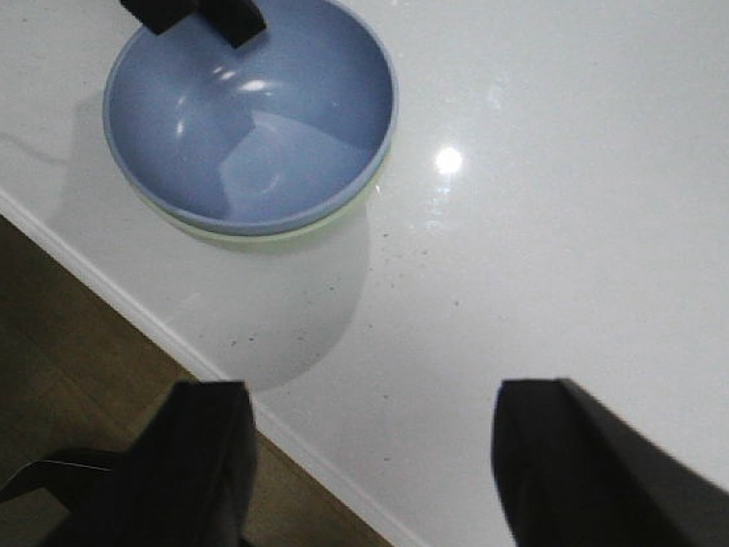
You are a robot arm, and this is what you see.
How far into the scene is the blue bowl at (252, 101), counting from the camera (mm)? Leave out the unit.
356
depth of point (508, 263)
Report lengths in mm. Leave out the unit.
346
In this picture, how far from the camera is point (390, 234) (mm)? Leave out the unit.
350
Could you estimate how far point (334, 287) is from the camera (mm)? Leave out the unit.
337
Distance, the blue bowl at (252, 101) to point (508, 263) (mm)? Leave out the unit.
166
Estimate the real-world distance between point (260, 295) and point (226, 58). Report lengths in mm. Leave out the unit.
128
